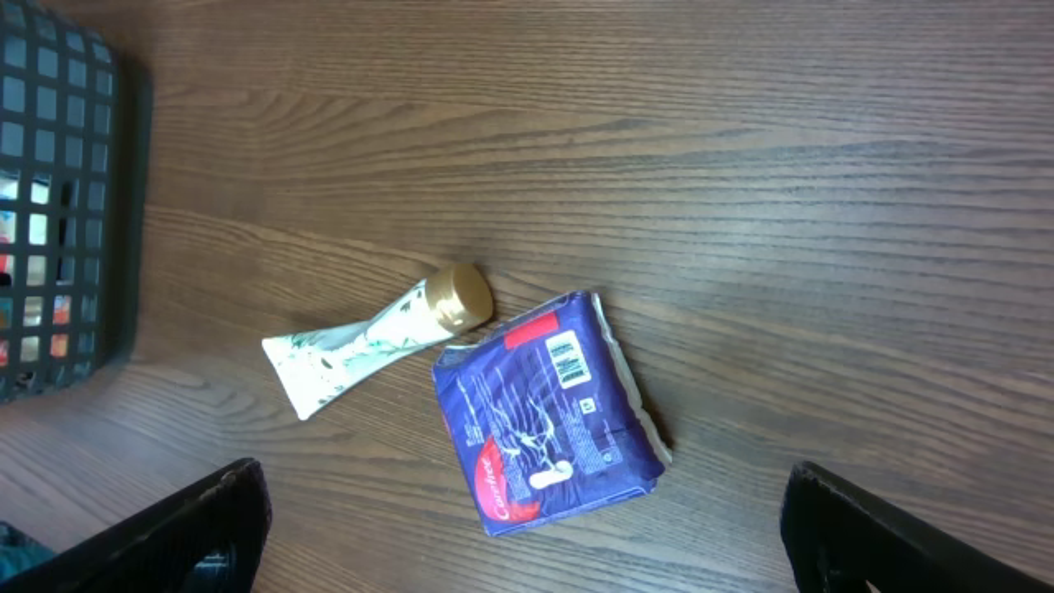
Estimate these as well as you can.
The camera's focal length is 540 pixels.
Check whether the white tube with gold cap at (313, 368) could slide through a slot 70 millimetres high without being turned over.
yes
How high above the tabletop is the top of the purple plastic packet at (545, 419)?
Its top is 62 millimetres up.
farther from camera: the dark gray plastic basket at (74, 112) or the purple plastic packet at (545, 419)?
The dark gray plastic basket sits farther back.
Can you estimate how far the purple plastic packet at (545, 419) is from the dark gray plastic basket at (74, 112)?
It comes to 517 millimetres.
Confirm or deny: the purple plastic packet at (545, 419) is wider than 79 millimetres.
yes
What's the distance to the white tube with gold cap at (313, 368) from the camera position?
The camera is 422 millimetres from the white tube with gold cap at (313, 368).
